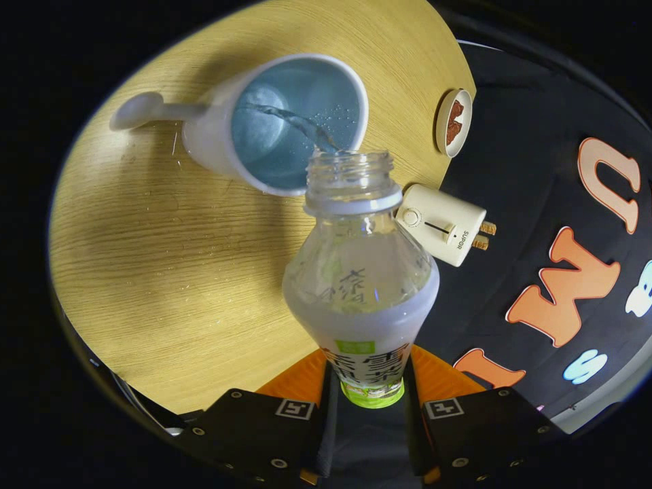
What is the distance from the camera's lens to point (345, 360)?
8.0 cm

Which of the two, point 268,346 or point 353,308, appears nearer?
point 353,308

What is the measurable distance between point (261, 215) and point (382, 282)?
0.19 metres

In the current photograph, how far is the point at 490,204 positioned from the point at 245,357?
2.286ft

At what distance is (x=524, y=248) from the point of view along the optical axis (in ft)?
1.37

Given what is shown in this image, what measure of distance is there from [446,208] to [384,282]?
0.33 meters

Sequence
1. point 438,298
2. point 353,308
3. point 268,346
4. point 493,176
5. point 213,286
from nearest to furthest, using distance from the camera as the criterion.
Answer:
1. point 353,308
2. point 213,286
3. point 268,346
4. point 493,176
5. point 438,298

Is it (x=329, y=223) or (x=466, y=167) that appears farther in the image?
(x=466, y=167)

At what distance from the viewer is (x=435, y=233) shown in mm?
333

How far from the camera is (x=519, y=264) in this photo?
42.7cm

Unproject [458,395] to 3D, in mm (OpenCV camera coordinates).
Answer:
(52, 76, 61)

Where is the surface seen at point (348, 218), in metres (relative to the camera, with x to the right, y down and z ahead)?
(0.006, -0.009, 0.065)

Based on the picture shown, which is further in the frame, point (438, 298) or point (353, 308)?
point (438, 298)

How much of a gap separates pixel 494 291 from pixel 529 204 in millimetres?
301

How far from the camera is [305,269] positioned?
0.07 metres

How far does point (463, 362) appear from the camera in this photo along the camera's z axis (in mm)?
529

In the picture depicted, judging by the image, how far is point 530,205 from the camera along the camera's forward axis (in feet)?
1.30

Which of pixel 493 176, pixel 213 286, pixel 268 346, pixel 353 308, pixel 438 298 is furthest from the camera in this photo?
pixel 438 298

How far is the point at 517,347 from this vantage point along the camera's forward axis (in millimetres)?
410

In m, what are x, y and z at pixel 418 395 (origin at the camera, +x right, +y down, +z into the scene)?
(0.036, 0.077, 0.070)

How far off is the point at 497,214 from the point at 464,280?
23.9 cm

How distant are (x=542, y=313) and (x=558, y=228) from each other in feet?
0.93

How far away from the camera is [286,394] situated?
0.08m
